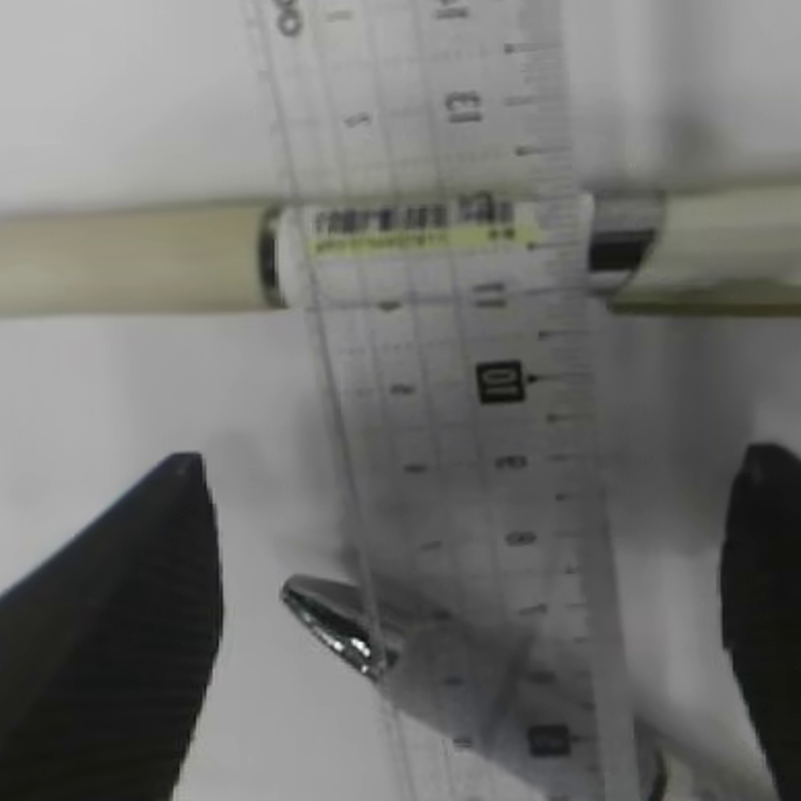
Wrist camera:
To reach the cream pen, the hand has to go left.
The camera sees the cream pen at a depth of 10.9 centimetres.
